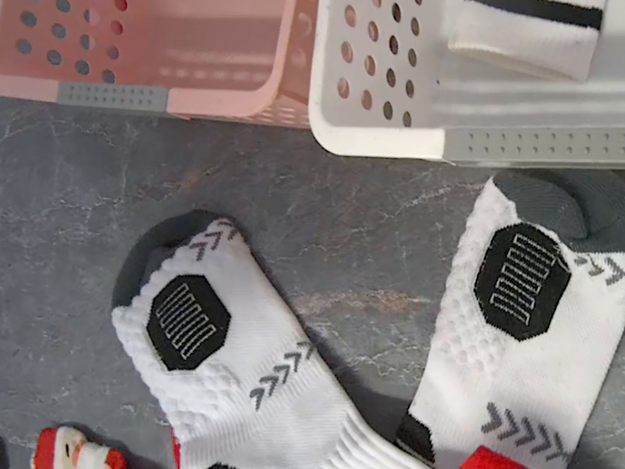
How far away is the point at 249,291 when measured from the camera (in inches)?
15.25

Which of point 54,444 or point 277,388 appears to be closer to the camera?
point 277,388

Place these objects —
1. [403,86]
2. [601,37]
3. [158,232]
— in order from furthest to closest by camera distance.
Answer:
[158,232] → [403,86] → [601,37]

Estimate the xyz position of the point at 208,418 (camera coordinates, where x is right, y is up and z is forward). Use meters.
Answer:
(-0.052, -0.095, 0.380)

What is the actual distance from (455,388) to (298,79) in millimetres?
152

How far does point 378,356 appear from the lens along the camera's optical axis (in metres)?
0.342

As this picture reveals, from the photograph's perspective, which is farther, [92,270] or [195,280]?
[92,270]

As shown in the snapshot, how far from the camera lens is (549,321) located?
10.77 inches

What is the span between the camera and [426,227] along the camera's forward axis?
33.1cm

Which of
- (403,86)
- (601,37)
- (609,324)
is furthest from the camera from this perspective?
(403,86)

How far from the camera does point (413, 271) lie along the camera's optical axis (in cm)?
33.4

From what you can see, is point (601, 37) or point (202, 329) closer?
point (601, 37)

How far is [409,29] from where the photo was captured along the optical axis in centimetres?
31.5

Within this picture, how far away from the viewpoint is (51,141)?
0.531m

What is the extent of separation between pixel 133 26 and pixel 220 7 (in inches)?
2.48

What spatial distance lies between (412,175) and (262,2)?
5.77 inches

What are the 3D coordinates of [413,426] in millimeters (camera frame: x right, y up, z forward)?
(51, -90, 315)

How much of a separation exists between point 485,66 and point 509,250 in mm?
91

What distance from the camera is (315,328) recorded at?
0.371 metres

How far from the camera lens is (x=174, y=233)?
42.2cm

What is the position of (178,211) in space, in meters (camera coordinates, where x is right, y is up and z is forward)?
(-0.076, 0.013, 0.447)

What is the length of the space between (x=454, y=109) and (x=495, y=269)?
84mm
